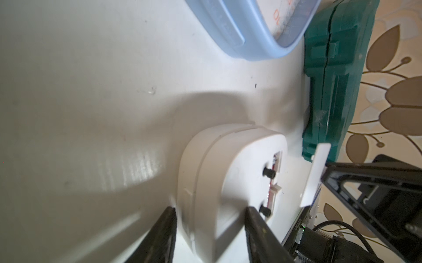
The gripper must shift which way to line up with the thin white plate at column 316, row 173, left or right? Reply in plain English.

Compared with the jaws, the thin white plate at column 316, row 173 is off to the right.

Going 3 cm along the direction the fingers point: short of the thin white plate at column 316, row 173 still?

yes

